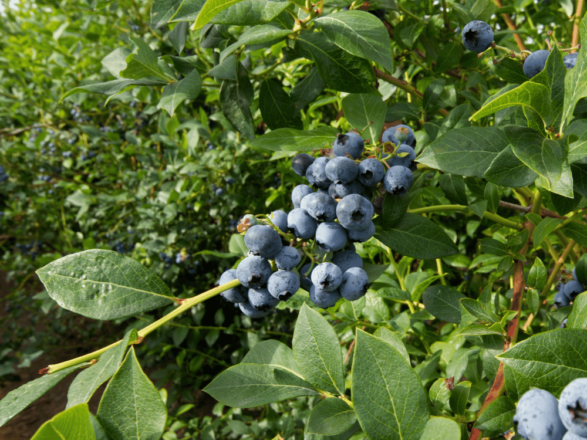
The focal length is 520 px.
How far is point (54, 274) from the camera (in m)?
0.22
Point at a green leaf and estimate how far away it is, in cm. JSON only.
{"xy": [103, 284], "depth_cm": 22.4}
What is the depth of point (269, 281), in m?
0.22
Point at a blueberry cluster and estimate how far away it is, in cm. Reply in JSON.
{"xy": [321, 225], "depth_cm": 22.7}
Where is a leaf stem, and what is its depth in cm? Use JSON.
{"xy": [149, 327], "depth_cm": 21.4}
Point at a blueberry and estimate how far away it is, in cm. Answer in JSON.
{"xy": [263, 241], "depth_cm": 21.9}
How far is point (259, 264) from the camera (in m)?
0.22
